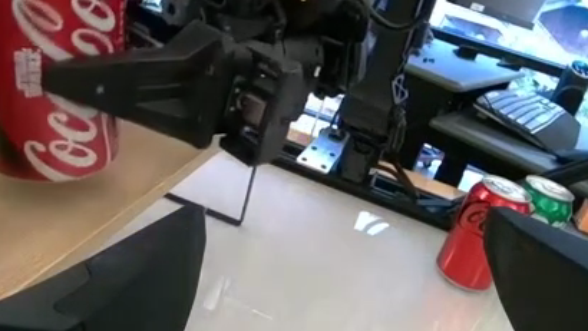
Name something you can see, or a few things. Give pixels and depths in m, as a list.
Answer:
- plank (70,215): 0.228 m

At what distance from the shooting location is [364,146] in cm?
65.4

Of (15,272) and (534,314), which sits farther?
(15,272)

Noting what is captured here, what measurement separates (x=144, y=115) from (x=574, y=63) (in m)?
2.734

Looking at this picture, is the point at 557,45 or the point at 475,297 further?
the point at 557,45

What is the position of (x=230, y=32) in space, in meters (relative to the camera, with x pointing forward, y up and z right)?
(0.251, 0.073, -0.035)

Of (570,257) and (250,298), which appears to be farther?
(250,298)

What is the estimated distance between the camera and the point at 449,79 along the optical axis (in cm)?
90.9

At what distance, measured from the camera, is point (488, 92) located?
42.25 inches

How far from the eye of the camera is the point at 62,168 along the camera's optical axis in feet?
0.694

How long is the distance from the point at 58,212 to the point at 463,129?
0.818 m

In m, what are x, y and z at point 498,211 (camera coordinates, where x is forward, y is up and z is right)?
(0.101, -0.010, 0.044)

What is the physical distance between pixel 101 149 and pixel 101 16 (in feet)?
0.213

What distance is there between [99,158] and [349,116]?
445mm

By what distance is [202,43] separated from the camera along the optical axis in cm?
21.1

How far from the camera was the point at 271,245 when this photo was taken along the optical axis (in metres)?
0.508

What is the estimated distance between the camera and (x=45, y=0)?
0.564 feet

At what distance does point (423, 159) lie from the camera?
3.251 ft
